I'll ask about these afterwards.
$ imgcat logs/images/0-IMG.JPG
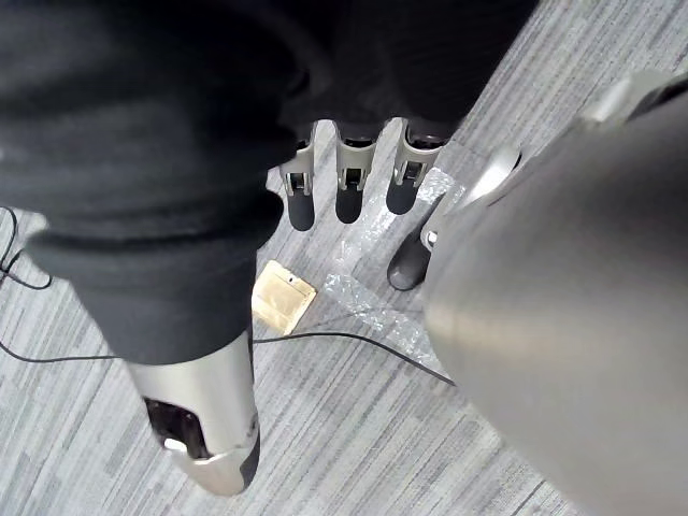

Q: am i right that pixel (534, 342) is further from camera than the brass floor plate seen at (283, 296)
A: no
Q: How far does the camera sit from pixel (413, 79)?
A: 6.2 centimetres
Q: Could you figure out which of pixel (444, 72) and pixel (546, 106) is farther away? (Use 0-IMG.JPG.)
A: pixel (546, 106)
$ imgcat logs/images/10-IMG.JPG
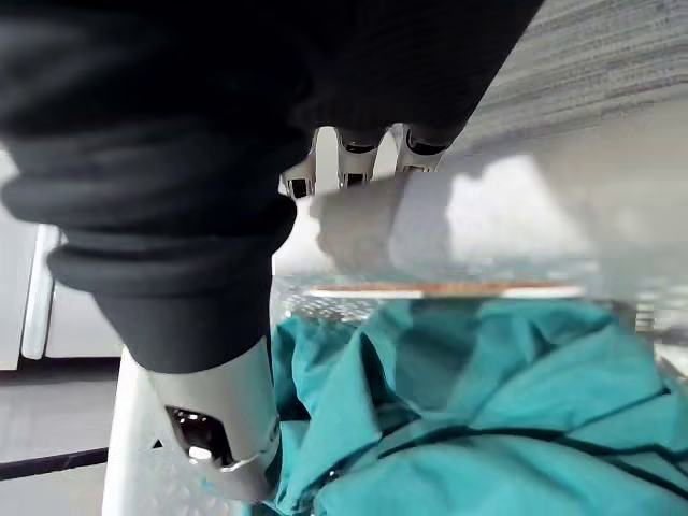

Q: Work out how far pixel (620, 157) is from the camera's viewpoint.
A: 6.8 centimetres
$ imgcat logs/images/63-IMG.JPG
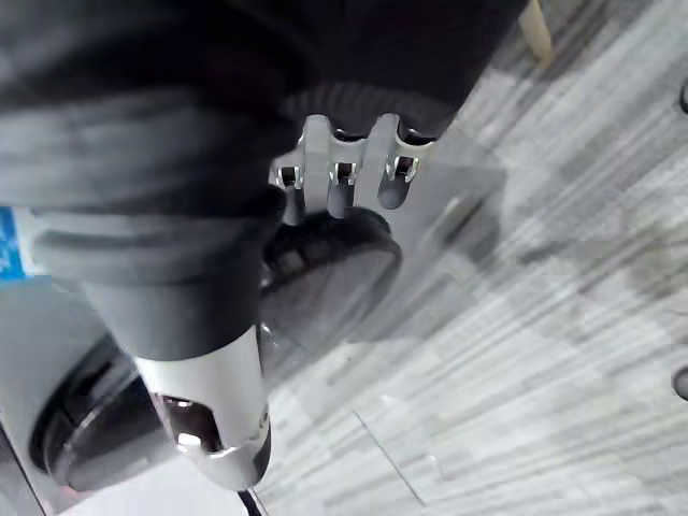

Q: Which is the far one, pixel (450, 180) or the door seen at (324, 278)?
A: pixel (450, 180)
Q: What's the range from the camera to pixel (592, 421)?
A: 56.5 centimetres
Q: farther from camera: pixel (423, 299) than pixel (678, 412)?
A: yes
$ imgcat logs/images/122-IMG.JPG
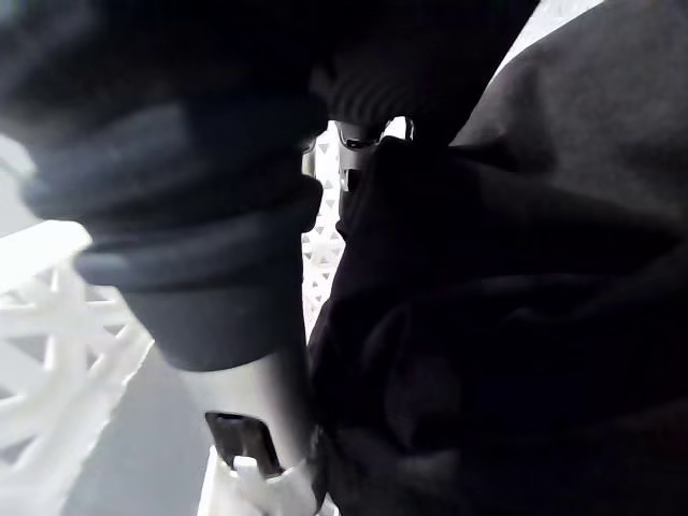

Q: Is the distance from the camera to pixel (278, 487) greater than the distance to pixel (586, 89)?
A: no
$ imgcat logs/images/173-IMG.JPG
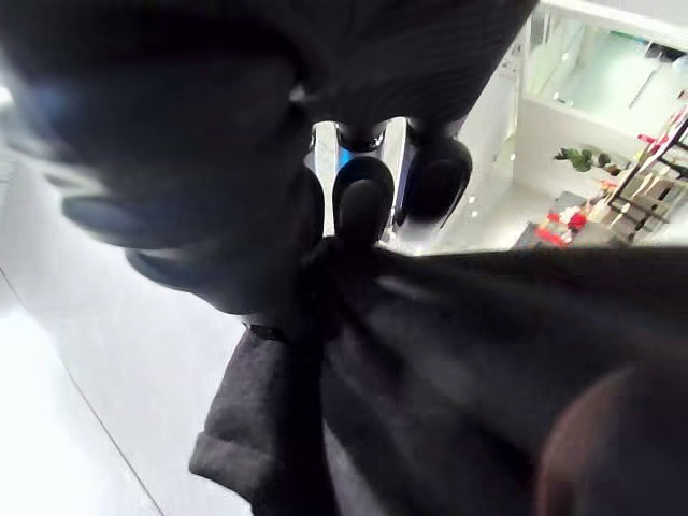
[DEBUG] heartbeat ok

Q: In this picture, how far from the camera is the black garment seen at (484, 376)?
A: 7.6 centimetres
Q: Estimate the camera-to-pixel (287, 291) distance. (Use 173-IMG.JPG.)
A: 8.9 centimetres
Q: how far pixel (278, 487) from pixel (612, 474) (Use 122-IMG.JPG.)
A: 7.7 centimetres
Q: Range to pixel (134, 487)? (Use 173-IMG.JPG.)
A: 81.8 centimetres
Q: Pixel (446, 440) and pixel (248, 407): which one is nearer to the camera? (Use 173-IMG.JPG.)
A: pixel (446, 440)
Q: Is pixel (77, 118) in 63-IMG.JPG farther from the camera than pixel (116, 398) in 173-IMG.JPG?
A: no
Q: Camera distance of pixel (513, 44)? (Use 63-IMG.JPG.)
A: 51.2 centimetres
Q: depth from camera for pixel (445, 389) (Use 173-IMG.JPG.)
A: 8.1 centimetres
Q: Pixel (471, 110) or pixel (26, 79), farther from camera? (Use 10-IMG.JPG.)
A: pixel (471, 110)
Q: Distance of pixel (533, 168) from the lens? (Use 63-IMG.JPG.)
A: 53.8 centimetres
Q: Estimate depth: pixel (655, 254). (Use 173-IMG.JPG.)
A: 6.6 centimetres
